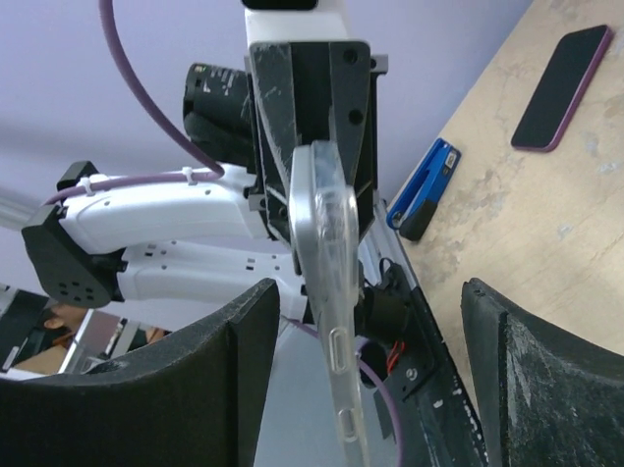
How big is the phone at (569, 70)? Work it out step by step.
Physical size ≈ 14.9 cm
Edges: (529, 149), (592, 27)
Size in the image = √((592 - 529)² + (149 - 27)²) = 137 px
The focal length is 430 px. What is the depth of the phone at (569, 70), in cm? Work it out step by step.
Depth = focal length × physical size / size in the image = 430 × 14.9 / 137 = 46.8 cm
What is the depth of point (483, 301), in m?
0.12
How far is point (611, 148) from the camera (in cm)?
39.3
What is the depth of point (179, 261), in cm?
43.8
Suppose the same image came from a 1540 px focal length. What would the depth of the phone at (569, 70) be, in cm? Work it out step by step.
Depth = focal length × physical size / size in the image = 1540 × 14.9 / 137 = 167.5 cm
